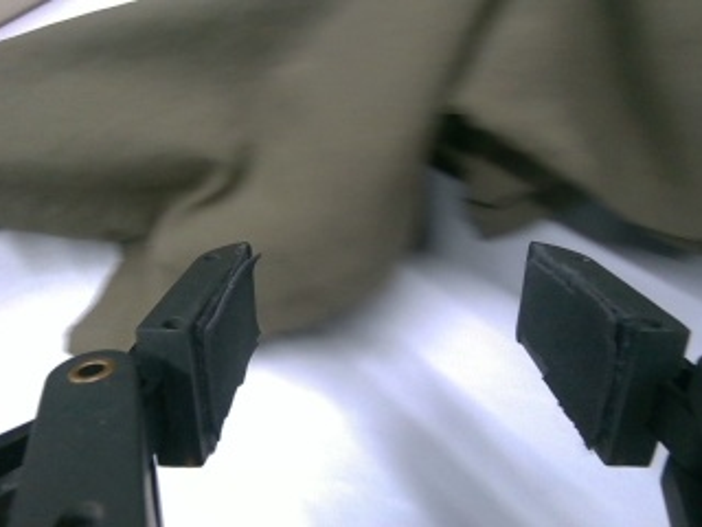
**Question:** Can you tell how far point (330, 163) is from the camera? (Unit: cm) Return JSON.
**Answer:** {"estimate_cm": 14.5}

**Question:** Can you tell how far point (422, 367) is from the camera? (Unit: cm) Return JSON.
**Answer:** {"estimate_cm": 14.0}

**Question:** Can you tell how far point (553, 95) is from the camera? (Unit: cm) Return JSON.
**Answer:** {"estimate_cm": 13.8}

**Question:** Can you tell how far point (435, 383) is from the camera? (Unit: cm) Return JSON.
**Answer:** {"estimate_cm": 13.7}

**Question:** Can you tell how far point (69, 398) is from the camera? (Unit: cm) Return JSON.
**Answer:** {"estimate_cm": 6.2}

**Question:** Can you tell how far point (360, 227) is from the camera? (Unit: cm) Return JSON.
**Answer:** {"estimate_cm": 14.6}

